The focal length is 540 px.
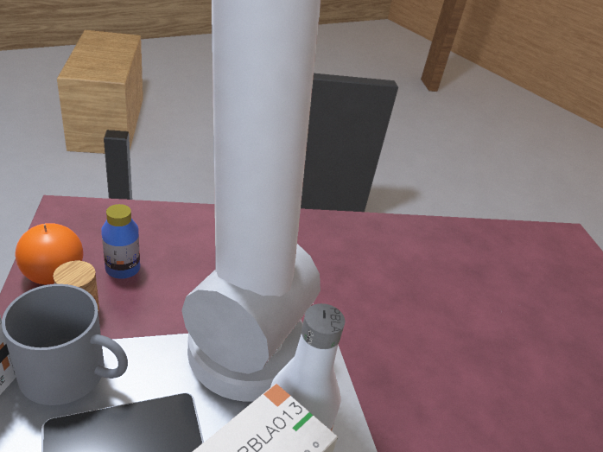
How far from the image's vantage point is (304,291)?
58.6cm

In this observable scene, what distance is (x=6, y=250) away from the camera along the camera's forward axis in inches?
73.36

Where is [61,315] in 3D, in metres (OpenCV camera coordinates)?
(-0.268, 0.101, 0.601)

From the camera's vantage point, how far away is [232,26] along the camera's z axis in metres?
0.396

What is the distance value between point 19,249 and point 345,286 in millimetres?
428

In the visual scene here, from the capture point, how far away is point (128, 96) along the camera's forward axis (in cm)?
235.5

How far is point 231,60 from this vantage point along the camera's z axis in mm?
411

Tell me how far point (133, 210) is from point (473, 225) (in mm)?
569

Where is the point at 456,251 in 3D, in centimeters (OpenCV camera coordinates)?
(24.9, 4.2, 87.9)

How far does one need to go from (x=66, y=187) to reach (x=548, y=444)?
80.51 inches

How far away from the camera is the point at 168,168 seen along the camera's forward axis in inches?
95.19

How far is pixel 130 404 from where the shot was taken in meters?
0.565

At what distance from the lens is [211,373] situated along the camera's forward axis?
1.915 ft

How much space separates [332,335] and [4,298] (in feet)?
1.562

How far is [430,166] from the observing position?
9.123 ft

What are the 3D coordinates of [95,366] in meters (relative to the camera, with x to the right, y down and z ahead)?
(-0.219, 0.150, 0.571)
